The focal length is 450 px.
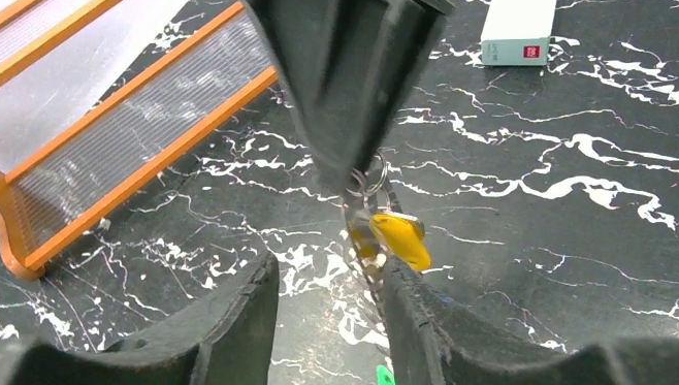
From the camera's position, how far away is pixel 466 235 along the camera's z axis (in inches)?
12.75

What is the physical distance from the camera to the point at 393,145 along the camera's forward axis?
0.397 metres

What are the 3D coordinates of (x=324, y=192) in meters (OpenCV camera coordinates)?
(-0.013, 0.000, 0.391)

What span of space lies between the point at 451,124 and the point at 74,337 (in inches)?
14.99

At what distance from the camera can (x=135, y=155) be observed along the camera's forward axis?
1.659ft

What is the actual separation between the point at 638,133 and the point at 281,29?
11.48 inches

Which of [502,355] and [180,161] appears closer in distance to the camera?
[502,355]

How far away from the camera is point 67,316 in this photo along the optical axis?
40.2cm

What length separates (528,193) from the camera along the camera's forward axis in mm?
328

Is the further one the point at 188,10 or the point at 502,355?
the point at 188,10

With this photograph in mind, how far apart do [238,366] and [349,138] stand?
97mm

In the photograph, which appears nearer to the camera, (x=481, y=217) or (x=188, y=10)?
(x=481, y=217)

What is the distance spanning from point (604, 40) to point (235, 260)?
0.371 meters

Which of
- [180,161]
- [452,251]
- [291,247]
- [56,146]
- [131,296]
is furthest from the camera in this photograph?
[56,146]

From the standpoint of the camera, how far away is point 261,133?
464 mm

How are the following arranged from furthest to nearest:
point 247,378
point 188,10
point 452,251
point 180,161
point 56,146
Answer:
point 188,10, point 56,146, point 180,161, point 452,251, point 247,378

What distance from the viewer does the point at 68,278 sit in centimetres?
43.0

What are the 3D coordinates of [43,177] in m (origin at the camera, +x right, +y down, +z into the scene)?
(-0.354, -0.018, 0.528)

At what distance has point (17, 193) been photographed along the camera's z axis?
518 mm

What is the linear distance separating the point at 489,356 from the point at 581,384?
1.12 inches

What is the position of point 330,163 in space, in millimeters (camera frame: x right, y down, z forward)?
(-3, -11, 173)

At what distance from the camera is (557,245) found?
0.979 ft

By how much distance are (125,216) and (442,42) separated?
1.213 feet
